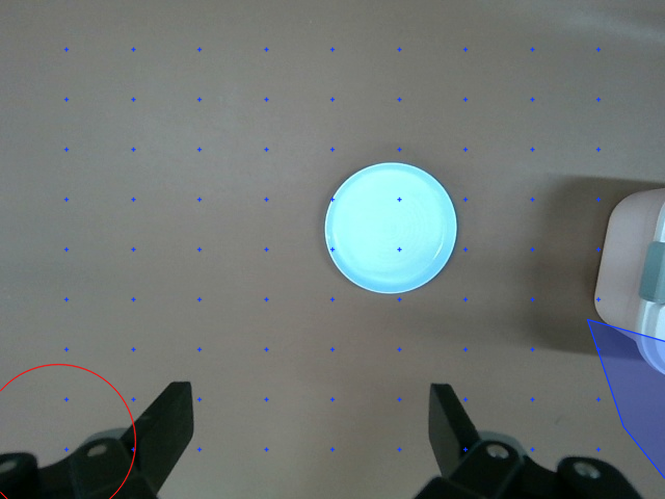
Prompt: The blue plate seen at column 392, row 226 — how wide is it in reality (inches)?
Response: 7.4 inches.

